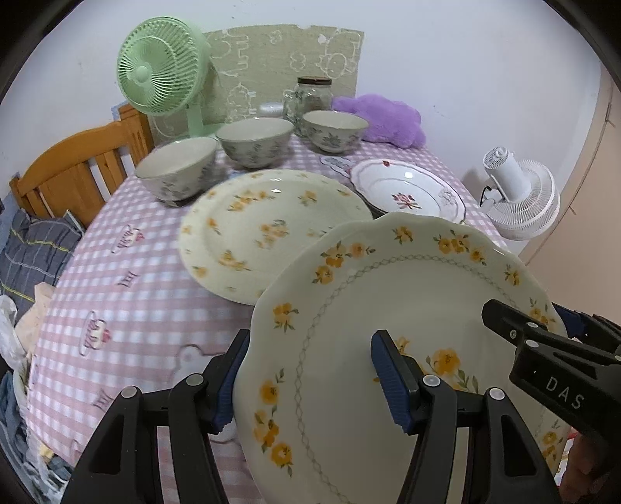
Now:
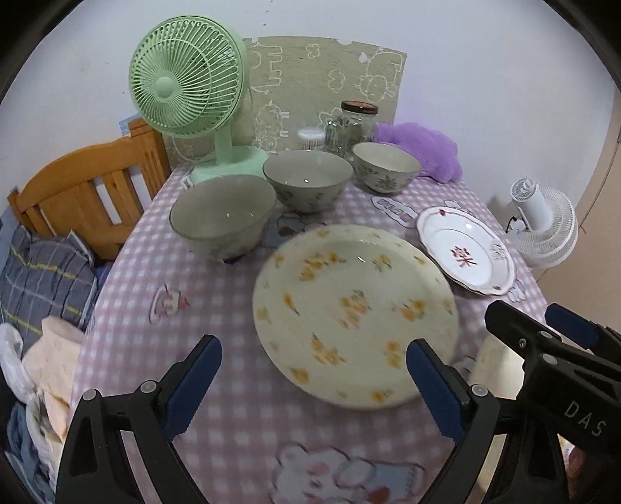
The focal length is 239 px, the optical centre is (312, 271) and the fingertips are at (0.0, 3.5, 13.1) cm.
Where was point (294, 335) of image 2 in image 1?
[207, 245]
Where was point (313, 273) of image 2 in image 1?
[241, 206]
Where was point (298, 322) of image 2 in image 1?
[217, 240]
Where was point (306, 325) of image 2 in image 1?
[224, 243]
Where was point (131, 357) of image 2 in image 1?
[92, 281]
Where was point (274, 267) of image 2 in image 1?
[206, 200]
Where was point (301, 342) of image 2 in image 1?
[212, 251]
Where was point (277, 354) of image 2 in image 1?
[188, 258]
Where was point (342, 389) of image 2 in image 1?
[234, 286]
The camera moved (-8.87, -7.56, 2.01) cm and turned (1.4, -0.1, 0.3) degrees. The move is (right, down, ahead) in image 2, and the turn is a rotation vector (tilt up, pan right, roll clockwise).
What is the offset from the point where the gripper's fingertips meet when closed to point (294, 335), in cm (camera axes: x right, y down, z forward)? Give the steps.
Match in image 1: (207, 245)
Lens distortion: too large to triangulate
Depth by eye ≈ 20.1 cm
Right of the camera ≈ -1.6 cm
Down from the camera ≈ 5.6 cm
From the fingertips = (right, down, depth) - fingertips = (-1.6, 5.6, 20.1) - (0.0, 3.5, 13.1) = (-1.6, 2.1, 7.0) cm
Between the fingers? no
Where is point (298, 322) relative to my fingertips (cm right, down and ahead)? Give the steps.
Match in image 1: (217, 240)
Lens distortion: too large to triangulate
Depth by eye ≈ 22.2 cm
Right of the camera ≈ -1.4 cm
Down from the camera ≈ 4.9 cm
From the fingertips = (right, down, depth) - fingertips = (-1.4, 4.9, 22.2) - (0.0, 3.5, 13.1) = (-1.4, 1.4, 9.1) cm
Between the fingers? no
